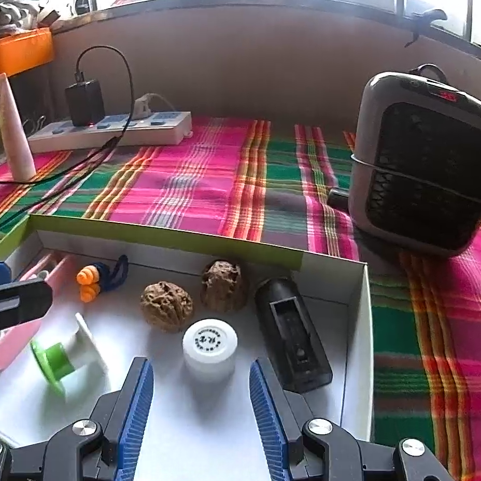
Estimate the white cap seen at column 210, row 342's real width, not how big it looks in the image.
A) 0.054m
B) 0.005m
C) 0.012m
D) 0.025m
D)
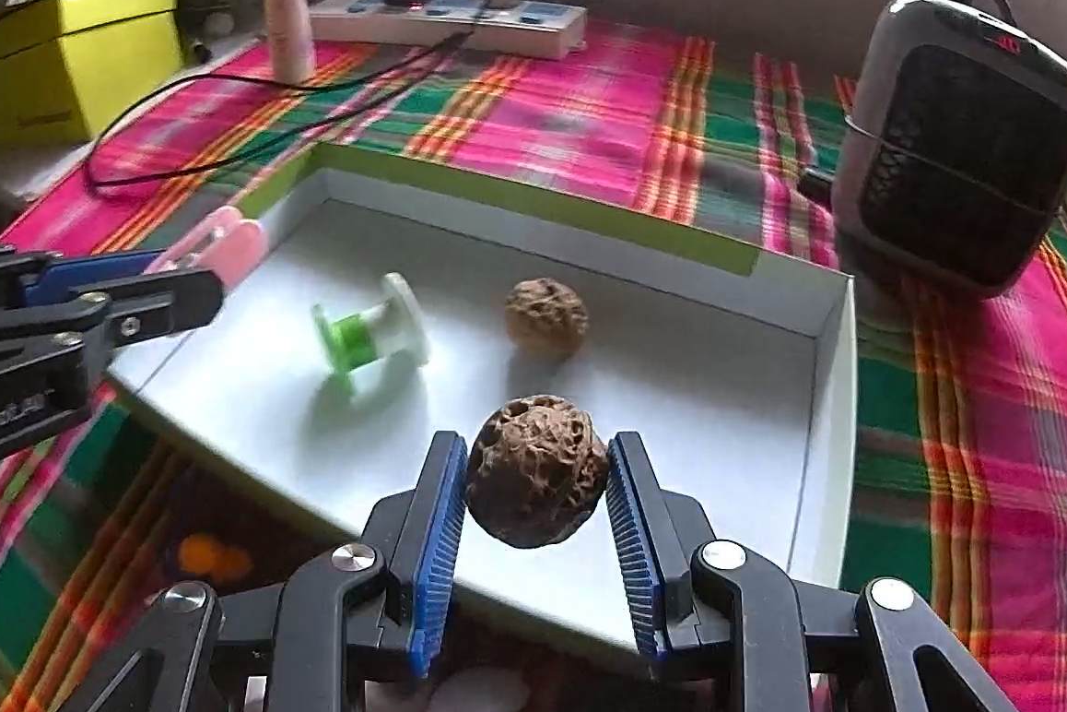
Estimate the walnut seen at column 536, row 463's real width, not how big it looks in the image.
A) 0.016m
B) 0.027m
B)
